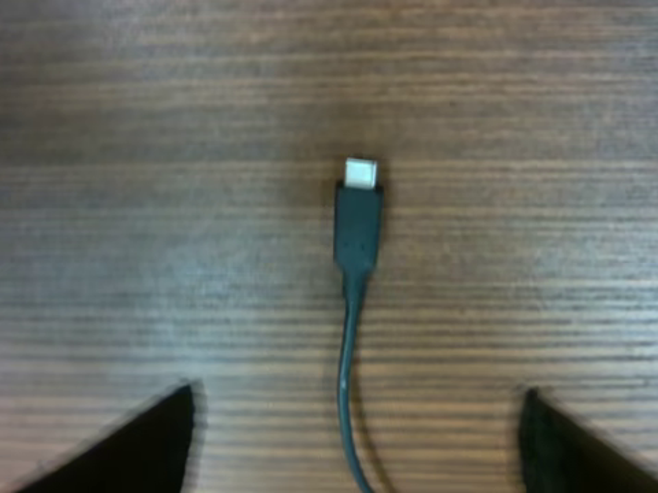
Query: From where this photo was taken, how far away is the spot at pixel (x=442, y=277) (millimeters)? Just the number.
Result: 127
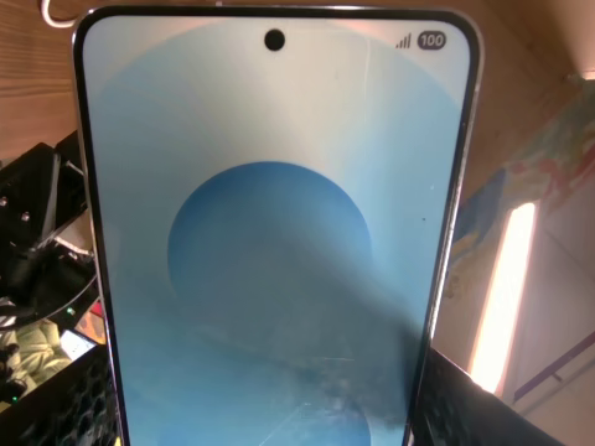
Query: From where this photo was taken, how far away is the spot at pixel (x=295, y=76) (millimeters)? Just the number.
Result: 72
